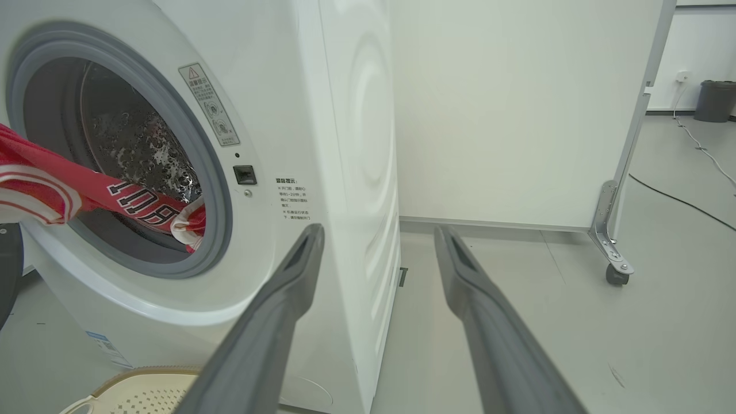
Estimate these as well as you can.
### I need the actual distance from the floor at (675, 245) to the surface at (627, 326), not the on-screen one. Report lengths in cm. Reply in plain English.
The actual distance between the floor at (675, 245) and the surface at (627, 326) is close to 44.9cm.

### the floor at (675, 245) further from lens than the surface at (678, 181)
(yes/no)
No.

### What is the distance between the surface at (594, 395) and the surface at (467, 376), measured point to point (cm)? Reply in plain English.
A string stretched from the surface at (594, 395) to the surface at (467, 376) would measure 21.9cm.

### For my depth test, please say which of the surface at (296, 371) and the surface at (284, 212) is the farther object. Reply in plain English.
Between the surface at (296, 371) and the surface at (284, 212), the greater distance from the camera belongs to the surface at (296, 371).

